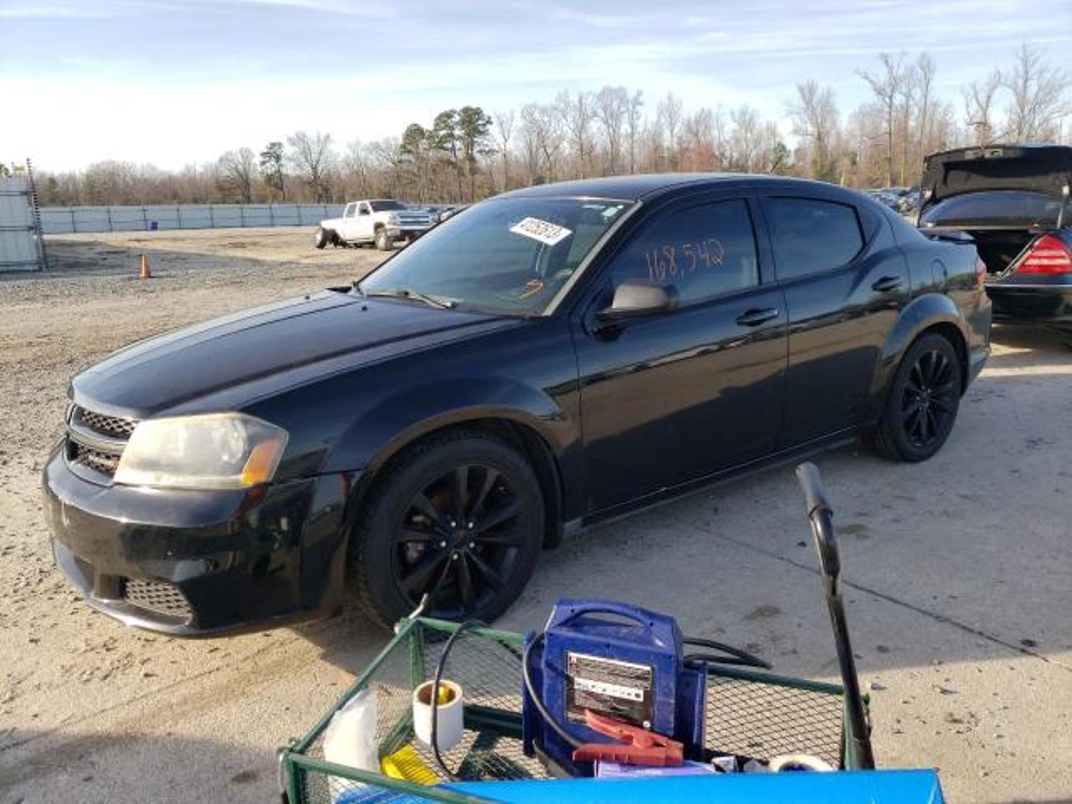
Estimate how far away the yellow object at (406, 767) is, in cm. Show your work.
Edge pixels: (381, 770), (435, 770)
Real size: about 12.4 cm
Size in the image = 435 - 381 = 54 px
Focal length: about 890 px
Depth = focal length * real size / size in the image = 890 * 12.4 / 54 = 204.4 cm
